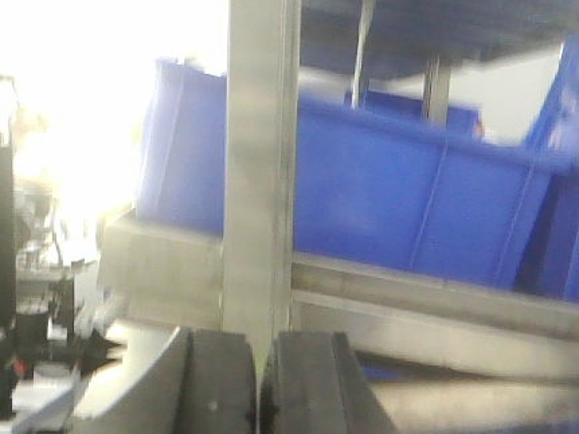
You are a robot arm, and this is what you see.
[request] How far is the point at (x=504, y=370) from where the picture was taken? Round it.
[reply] 0.63 m
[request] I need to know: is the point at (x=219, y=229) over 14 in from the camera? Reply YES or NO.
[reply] YES
